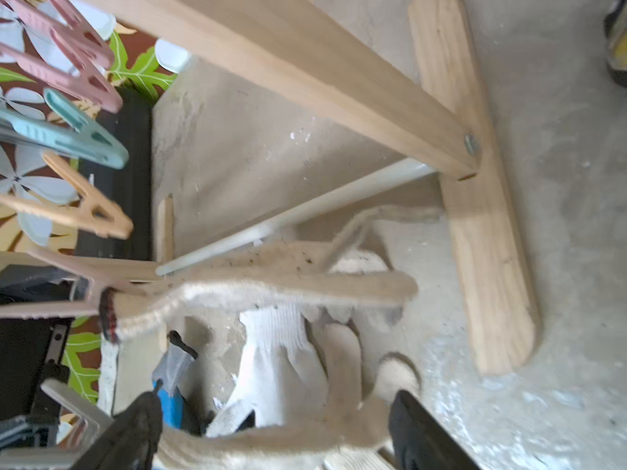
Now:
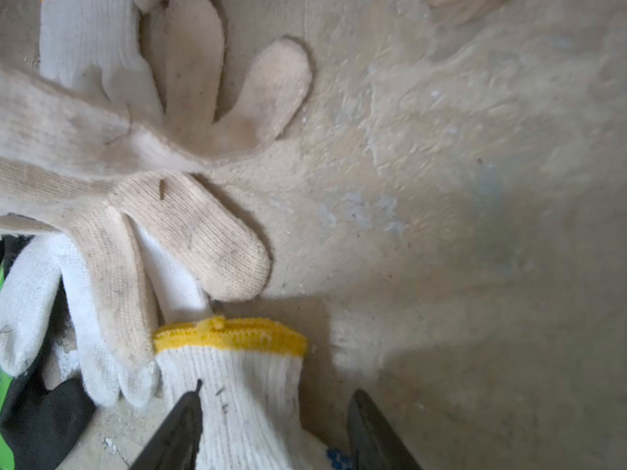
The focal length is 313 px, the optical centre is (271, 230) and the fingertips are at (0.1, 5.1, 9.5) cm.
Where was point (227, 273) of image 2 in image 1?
out of view
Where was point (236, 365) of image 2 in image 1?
out of view
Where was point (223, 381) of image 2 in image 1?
out of view
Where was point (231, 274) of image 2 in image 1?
out of view
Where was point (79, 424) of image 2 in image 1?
out of view
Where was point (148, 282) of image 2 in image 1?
out of view
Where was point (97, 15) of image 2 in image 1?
[280, 317]
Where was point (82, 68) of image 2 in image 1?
[274, 346]
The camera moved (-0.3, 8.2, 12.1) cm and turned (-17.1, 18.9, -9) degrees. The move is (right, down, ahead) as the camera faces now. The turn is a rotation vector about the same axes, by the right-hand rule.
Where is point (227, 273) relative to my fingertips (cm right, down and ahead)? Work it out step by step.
Same point in image 1: out of view, so can't triangulate
Depth: about 12.1 cm
Right of the camera = (x - centre x) * depth / focal length = (227 - 271) * 12.1 / 313 = -1.7 cm
Down from the camera = (y - centre y) * depth / focal length = (273 - 230) * 12.1 / 313 = 1.7 cm
From the fingertips = (right, down, depth) - fingertips = (-1.7, 1.7, 12.1) - (0.1, 5.1, 9.5) = (-1.8, -3.4, 2.6) cm
Between the fingers? no
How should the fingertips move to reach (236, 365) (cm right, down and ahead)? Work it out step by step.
Same point in image 1: out of view, so can't triangulate
Depth: about 10.6 cm
Right of the camera: about -1.2 cm
Down from the camera: about 4.3 cm
From the fingertips = (right, down, depth) - fingertips = (-1.2, 4.3, 10.6) - (0.1, 5.1, 9.5) = (-1.3, -0.8, 1.1) cm
Between the fingers? maybe
